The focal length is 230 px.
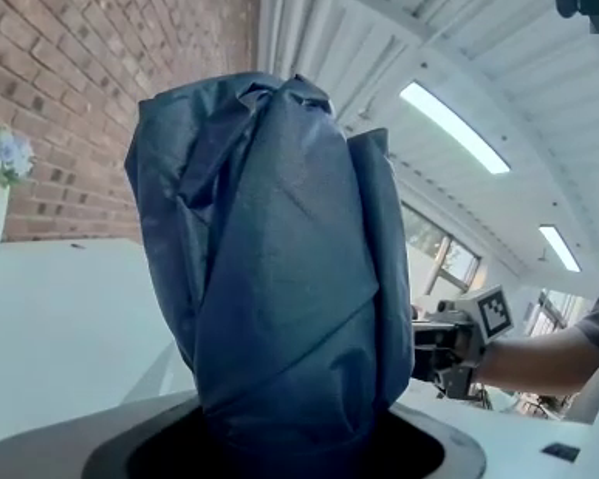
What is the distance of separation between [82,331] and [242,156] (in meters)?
0.523

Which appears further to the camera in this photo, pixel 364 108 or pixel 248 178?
pixel 364 108

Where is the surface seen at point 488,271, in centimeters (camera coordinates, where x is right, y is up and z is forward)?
(372.0, -50.7, 397.0)

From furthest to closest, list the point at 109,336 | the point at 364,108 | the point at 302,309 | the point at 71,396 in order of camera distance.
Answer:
the point at 364,108
the point at 109,336
the point at 71,396
the point at 302,309

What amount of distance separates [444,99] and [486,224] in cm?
266.3

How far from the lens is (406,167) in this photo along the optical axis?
3.361m

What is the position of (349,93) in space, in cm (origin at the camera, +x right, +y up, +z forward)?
(56.8, 165.0, 247.4)

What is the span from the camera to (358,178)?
3.43 inches

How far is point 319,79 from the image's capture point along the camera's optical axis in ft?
7.890

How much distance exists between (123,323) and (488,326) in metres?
0.682

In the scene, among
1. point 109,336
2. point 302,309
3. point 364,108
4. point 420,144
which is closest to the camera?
point 302,309

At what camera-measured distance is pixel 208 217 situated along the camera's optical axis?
0.072m

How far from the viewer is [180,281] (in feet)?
0.231

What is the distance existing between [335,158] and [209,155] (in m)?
0.043

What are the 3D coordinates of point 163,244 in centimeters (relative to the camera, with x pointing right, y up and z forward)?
(-4.6, -0.1, 7.1)

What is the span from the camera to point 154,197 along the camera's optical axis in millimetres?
72

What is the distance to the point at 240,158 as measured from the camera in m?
0.073

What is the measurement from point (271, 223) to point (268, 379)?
0.153ft

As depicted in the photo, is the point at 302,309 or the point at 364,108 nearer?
the point at 302,309

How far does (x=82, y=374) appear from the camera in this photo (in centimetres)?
24.0

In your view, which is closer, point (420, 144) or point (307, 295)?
point (307, 295)

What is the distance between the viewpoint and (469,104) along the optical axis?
70.95 inches

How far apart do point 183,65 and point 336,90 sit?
6.450 feet
